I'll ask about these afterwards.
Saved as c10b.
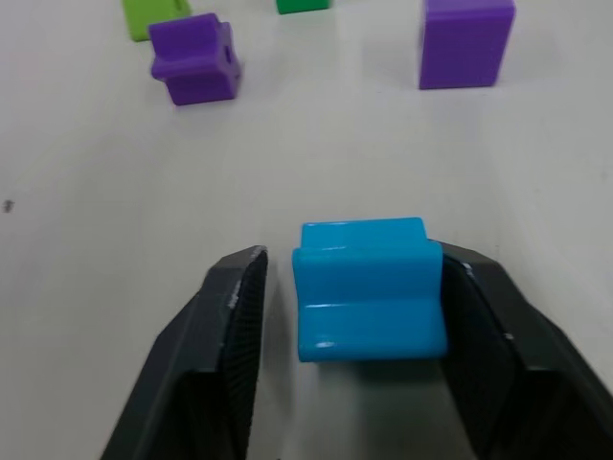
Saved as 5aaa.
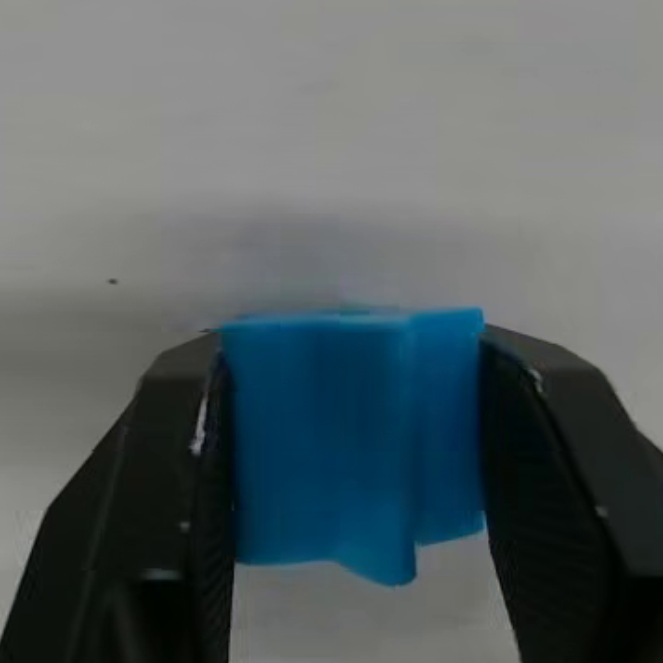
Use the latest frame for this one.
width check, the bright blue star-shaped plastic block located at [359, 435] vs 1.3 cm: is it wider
yes

